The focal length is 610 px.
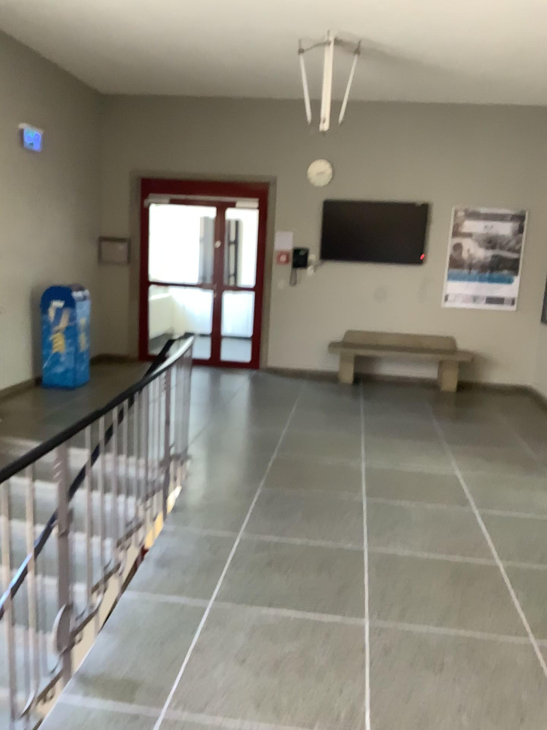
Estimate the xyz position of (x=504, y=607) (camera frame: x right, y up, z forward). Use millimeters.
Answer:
(1049, -1132, 2766)

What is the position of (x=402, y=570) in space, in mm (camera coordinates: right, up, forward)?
(646, -1064, 3053)

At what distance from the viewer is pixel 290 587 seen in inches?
112

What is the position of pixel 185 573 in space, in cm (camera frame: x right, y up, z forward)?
(-42, -104, 294)

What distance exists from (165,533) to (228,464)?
1.11m

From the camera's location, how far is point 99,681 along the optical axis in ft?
7.17

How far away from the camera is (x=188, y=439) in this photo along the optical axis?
194 inches

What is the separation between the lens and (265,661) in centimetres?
233

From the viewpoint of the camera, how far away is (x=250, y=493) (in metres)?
3.94

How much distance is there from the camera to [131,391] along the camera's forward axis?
309cm

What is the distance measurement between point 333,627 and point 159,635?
716 mm

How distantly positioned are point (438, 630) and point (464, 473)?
200 centimetres

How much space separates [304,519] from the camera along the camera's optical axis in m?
3.59

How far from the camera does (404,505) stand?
12.6ft

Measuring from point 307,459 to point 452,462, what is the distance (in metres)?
1.11

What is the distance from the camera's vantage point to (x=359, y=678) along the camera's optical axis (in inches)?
88.8
